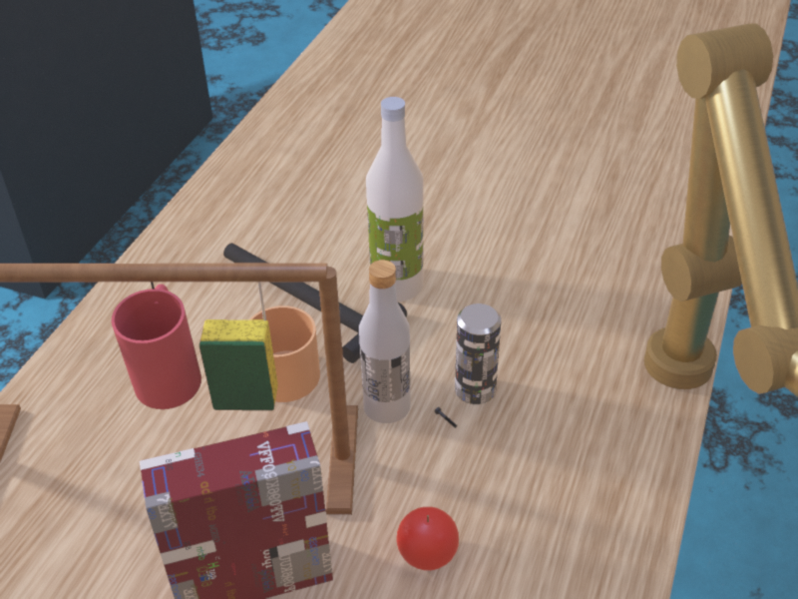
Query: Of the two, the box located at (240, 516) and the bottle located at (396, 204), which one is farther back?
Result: bottle
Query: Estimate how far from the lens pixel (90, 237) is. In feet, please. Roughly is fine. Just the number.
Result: 8
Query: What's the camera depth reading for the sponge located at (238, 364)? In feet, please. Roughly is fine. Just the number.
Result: 3
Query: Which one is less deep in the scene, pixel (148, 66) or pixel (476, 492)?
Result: pixel (476, 492)
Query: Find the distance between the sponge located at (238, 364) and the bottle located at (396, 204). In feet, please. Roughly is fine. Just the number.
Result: 1
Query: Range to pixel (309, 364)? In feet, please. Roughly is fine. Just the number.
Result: 4
